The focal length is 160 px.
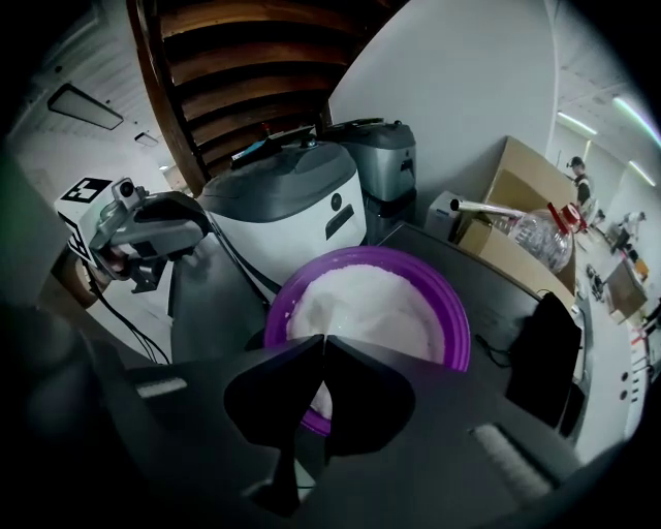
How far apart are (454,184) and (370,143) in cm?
75.4

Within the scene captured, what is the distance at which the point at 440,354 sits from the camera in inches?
4.17

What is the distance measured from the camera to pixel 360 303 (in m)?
0.158

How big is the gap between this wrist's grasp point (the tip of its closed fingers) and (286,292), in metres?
0.059

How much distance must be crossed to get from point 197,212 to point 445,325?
25.3 cm

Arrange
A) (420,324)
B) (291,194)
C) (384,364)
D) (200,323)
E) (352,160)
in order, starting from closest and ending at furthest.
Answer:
(384,364) → (420,324) → (291,194) → (352,160) → (200,323)

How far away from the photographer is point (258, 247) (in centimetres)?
40.6

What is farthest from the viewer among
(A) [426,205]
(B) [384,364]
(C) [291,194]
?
(A) [426,205]

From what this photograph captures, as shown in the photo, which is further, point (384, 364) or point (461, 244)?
point (461, 244)

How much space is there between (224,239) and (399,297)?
0.563 metres

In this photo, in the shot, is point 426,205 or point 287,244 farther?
point 426,205

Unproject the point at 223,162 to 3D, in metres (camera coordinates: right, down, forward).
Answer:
(-0.985, -0.907, 1.180)

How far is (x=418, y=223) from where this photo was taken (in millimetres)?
1346

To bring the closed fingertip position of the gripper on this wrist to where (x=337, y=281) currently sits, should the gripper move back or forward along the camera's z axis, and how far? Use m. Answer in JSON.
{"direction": "forward", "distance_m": 0.063}

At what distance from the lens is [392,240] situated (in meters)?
0.396

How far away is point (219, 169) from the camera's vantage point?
3.895ft

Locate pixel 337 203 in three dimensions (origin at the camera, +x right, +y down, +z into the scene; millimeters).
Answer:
(29, -169, 459)

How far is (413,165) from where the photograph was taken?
2.779 feet

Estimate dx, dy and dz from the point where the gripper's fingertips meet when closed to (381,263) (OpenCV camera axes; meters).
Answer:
(0.067, -0.047, 0.062)

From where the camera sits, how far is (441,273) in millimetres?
301

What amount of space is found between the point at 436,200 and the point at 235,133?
169.2cm

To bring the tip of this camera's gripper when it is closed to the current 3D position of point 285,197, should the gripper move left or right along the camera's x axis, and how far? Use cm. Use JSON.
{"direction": "left", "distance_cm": 9.1}

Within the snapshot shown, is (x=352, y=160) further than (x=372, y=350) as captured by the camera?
Yes

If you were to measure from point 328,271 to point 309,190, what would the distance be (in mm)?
274

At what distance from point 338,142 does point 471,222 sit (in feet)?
2.446

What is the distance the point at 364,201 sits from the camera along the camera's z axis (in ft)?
2.937

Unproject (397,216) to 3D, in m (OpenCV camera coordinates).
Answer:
(0.448, -0.272, 0.944)
